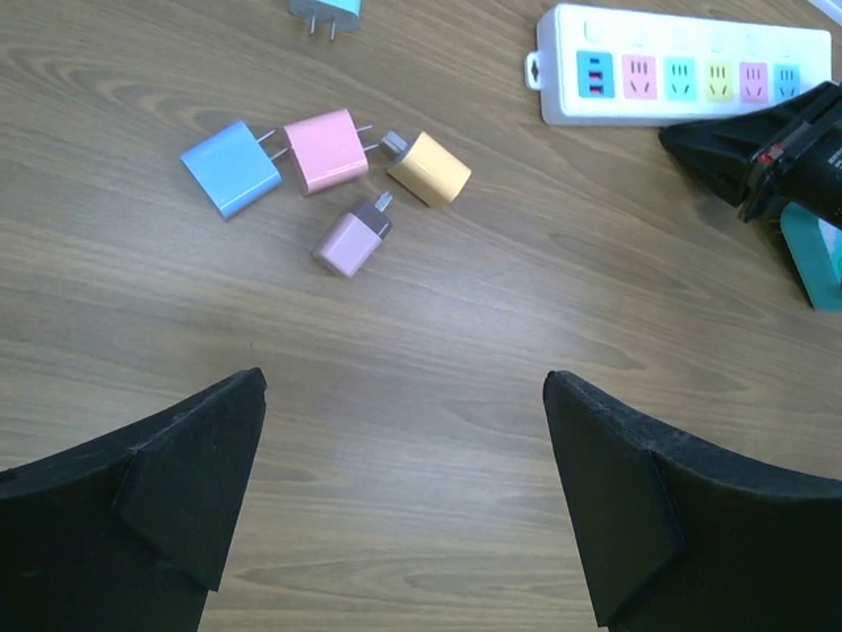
Q1. Which way should a virtual pan shift the view, left or right, so that the light blue plug at <229, 165> drifts toward the centre?
A) left
B) right
A1. A)

Q2. Should I advise someone starting from the tan plug at <425, 167> to search to the right in the image for the light blue plug at <229, 165>?
A) yes
B) no
A2. B)

